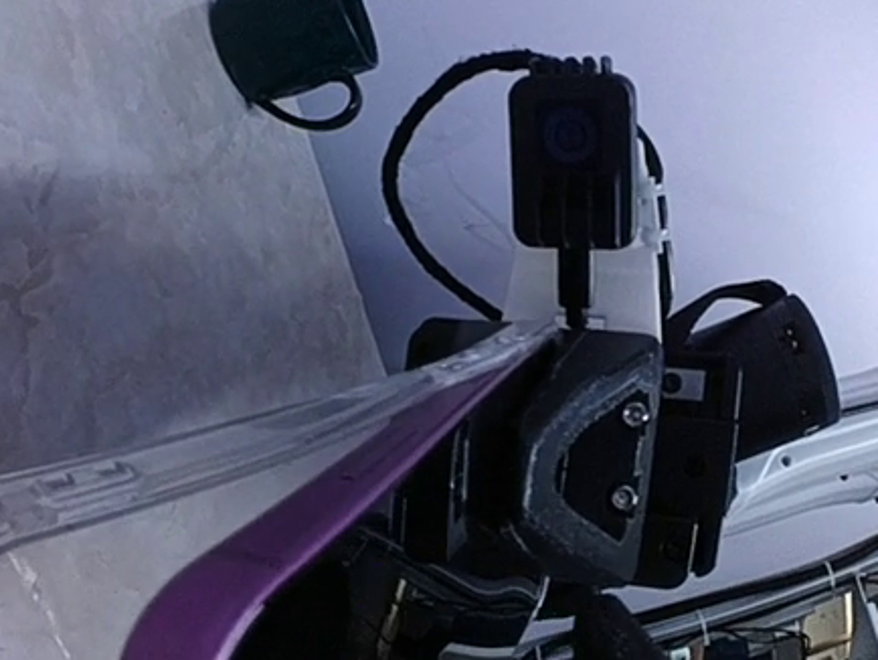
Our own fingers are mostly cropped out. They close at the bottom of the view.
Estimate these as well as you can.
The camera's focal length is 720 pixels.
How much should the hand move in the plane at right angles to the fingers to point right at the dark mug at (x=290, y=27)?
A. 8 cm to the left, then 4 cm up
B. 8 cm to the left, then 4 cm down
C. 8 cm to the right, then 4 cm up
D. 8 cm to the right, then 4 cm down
A
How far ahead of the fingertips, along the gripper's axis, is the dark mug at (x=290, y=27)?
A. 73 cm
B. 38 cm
B
